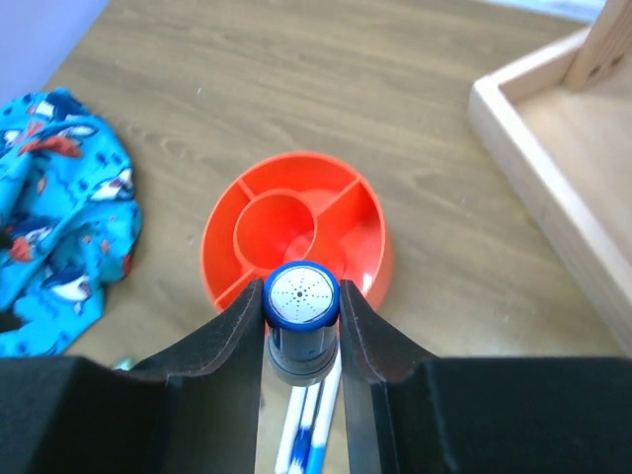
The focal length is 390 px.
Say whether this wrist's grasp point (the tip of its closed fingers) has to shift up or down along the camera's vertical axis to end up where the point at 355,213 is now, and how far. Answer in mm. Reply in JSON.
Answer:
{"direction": "up", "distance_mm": 41}

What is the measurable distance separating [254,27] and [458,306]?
1.412ft

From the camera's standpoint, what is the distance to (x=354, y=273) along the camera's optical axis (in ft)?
1.083

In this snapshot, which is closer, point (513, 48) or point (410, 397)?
point (410, 397)

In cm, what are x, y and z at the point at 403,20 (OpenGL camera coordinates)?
(10.1, 26.0, -45.6)

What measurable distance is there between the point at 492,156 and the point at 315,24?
0.278 m

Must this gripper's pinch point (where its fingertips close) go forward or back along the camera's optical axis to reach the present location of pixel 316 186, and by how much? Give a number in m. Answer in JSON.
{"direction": "forward", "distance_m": 0.202}

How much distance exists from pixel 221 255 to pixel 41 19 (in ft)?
1.775

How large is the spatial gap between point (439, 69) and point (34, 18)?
0.586 meters

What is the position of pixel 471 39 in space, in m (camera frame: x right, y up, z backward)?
(0.170, 0.223, -0.427)

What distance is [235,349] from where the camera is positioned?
8.4 centimetres

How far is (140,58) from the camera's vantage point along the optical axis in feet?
1.760

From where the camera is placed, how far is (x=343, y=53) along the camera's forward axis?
46.0cm

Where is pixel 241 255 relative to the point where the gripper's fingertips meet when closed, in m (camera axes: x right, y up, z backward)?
(-0.049, 0.008, -0.128)

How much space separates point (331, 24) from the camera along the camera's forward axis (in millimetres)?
479

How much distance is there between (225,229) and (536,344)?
276 millimetres

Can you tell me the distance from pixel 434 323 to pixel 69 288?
1.272ft

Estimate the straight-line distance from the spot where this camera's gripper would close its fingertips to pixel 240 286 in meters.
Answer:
0.162

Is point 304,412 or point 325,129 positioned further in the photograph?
point 325,129

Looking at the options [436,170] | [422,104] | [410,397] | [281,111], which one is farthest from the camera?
[281,111]

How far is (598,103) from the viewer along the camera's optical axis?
14.45 inches

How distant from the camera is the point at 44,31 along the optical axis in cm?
58.2

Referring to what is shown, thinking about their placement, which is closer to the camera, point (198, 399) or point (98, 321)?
point (198, 399)

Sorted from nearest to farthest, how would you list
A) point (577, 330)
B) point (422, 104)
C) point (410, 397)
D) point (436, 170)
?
1. point (410, 397)
2. point (577, 330)
3. point (436, 170)
4. point (422, 104)

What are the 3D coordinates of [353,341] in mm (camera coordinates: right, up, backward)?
(8, -23, -89)

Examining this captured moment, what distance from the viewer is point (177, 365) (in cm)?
7.3

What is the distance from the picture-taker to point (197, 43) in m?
0.520
